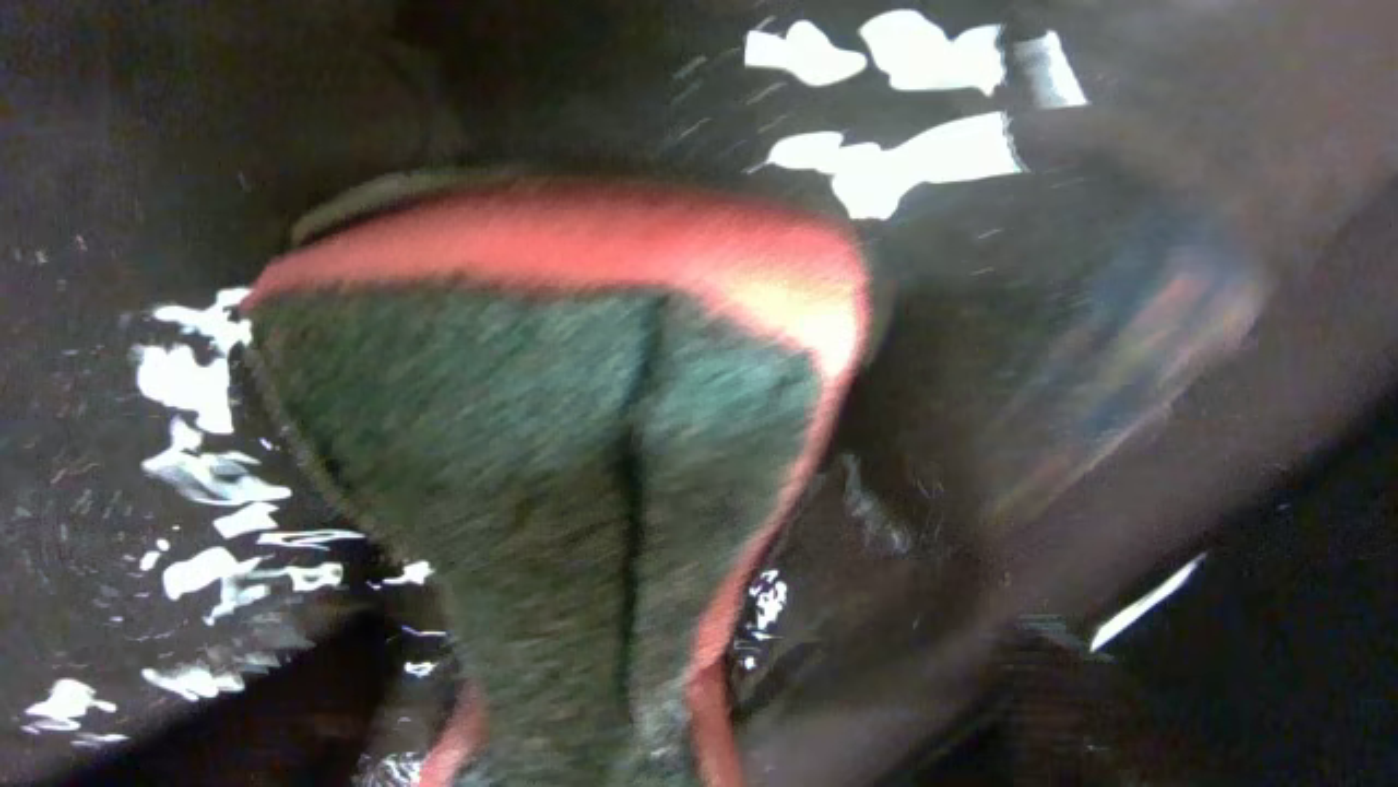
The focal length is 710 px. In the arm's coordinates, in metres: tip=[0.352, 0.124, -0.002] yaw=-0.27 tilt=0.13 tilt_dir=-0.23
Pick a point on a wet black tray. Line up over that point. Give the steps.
Wet black tray: pixel (197, 132)
Where the gripper would land: (691, 626)
Gap right in the picture ≈ -0.045 m
Gap up in the picture ≈ 0.065 m
Picture right, in the arm's axes = (cos(yaw), sin(yaw)) = (cos(-0.27), sin(-0.27)) = (0.964, -0.267)
Picture up, in the arm's axes = (-sin(yaw), cos(yaw)) = (0.267, 0.964)
Move = gap right × picture right + gap up × picture up = -0.045 × (0.964, -0.267) + 0.065 × (0.267, 0.964) = (-0.026, 0.075) m
New position = tip + move = (0.352, 0.124) + (-0.026, 0.075) = (0.326, 0.199) m
Length of the move = √((-0.026)² + 0.075²) = 0.079 m
Lined up already (within 0.02 m)? 0.079 ≥ 0.02, so no
